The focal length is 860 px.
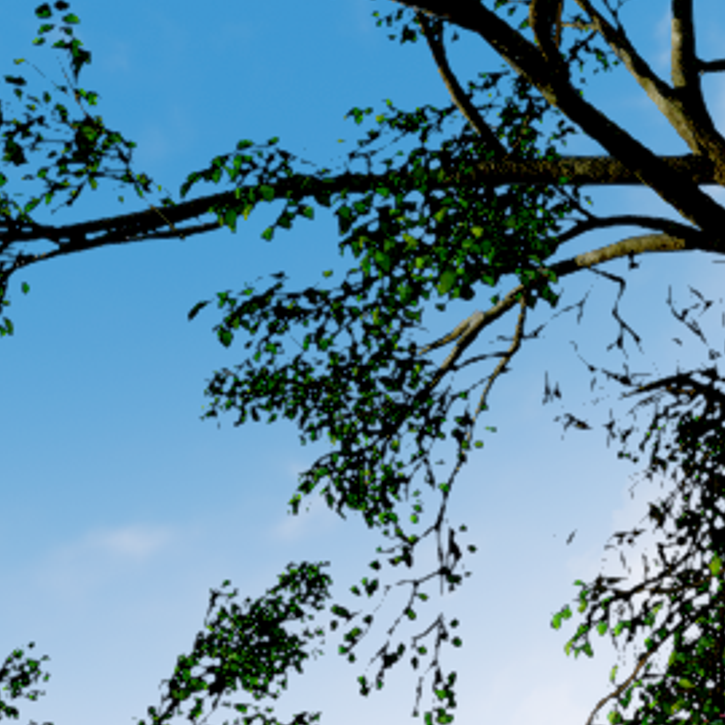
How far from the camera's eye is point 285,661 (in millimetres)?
32396

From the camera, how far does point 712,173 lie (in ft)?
24.6

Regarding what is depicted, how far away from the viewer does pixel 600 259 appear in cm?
956

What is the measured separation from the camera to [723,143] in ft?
24.5

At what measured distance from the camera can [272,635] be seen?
30.4m

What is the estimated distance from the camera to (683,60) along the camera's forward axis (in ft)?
25.7

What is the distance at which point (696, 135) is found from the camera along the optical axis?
302 inches

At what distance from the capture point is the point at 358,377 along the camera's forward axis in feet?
43.8

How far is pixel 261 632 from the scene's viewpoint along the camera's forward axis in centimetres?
3079
